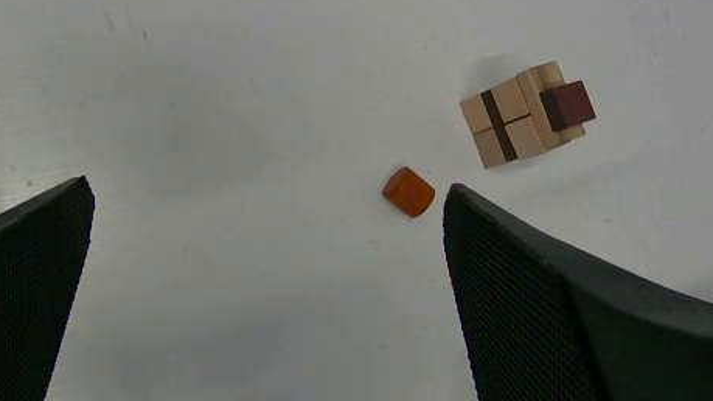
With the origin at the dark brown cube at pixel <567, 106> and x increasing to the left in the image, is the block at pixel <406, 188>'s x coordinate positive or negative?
positive
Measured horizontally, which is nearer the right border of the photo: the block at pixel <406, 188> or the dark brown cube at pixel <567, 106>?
the dark brown cube
